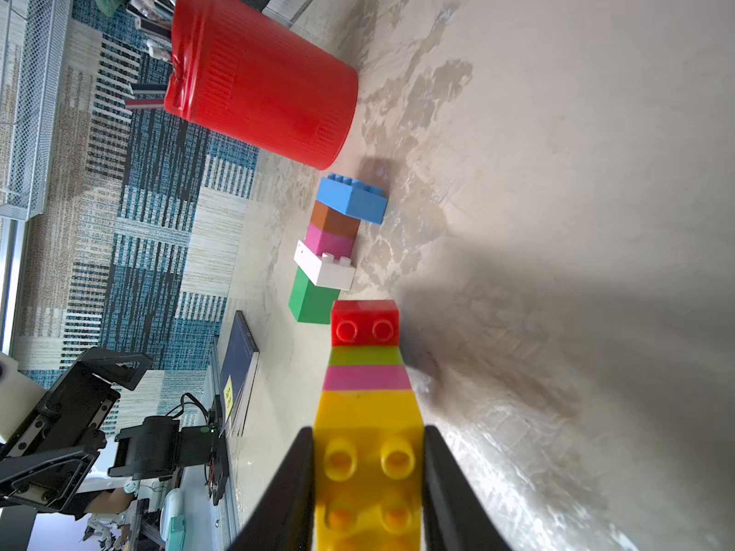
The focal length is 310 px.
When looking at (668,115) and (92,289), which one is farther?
(92,289)

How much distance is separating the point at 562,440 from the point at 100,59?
34.90 inches

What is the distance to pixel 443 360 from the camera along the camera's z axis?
16.9 centimetres

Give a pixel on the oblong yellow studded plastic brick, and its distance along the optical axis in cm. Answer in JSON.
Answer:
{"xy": [368, 457], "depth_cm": 8.3}

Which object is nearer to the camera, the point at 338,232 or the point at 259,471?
the point at 338,232

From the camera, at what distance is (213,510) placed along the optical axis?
55.0 centimetres

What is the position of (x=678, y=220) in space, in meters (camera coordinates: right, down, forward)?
(0.099, -0.016, 0.097)

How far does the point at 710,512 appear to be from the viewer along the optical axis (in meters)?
0.083

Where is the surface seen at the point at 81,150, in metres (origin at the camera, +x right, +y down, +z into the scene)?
(-0.578, -0.237, 0.631)

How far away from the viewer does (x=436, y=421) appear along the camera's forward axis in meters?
0.167

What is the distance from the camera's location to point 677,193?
9.8cm

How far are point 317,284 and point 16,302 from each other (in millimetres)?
776

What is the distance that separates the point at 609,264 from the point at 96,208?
0.881m

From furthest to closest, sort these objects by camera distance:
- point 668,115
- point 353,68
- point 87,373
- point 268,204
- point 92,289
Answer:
1. point 92,289
2. point 268,204
3. point 87,373
4. point 353,68
5. point 668,115

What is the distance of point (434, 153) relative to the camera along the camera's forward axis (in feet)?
0.657

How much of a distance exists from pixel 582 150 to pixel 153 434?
673 mm

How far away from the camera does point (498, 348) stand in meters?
0.143

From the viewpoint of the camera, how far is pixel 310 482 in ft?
0.277
